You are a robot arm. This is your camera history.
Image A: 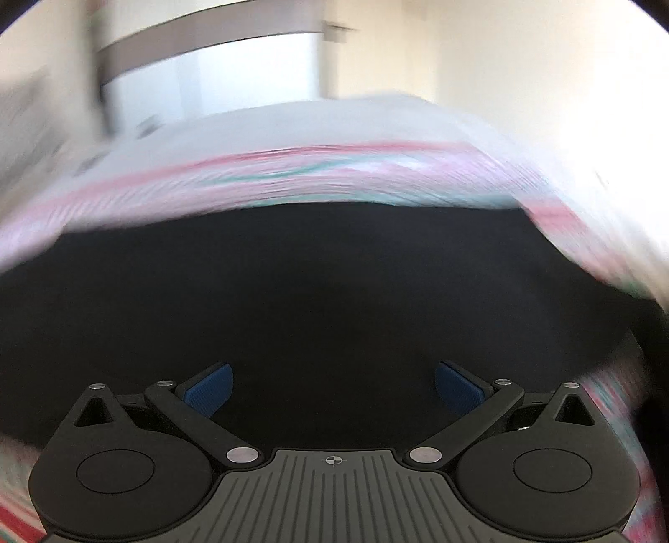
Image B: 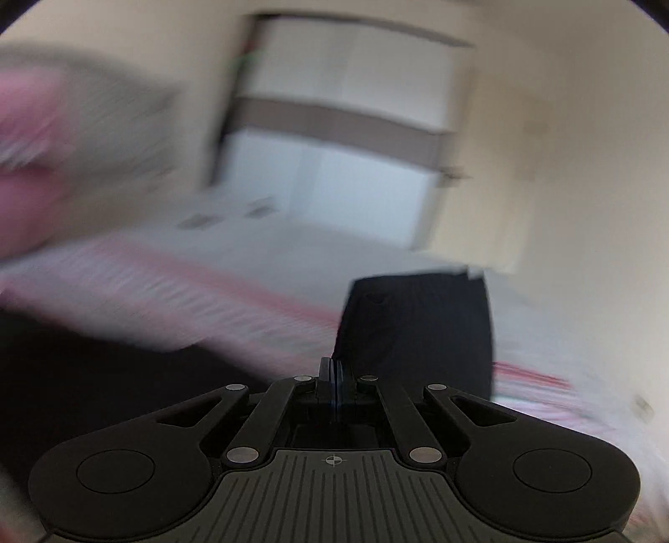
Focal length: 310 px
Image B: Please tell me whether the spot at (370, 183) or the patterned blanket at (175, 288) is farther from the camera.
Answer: spot at (370, 183)
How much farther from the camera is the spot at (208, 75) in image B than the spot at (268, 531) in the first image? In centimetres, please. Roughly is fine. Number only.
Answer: 154
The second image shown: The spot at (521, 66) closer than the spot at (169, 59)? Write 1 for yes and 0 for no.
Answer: 0
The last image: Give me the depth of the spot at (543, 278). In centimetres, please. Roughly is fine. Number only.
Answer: 171
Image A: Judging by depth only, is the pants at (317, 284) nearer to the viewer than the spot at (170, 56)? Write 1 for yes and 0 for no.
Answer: 1
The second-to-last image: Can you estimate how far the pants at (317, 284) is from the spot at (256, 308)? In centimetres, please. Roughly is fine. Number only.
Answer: 5
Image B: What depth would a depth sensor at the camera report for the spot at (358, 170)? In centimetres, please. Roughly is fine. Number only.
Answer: 191
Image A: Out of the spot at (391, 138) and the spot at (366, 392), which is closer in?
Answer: spot at (366, 392)
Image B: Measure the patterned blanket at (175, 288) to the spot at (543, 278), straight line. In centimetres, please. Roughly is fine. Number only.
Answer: 204
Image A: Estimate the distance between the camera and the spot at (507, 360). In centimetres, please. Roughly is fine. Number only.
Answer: 16
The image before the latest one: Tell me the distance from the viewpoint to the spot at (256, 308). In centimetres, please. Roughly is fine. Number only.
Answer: 21
